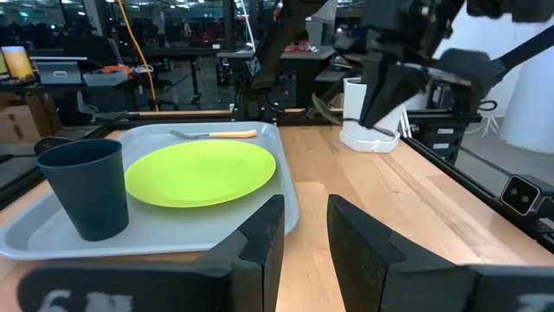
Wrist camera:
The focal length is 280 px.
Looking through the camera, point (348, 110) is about 23.1 inches away.
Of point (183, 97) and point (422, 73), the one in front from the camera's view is point (422, 73).
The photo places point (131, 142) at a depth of 24.6 inches.
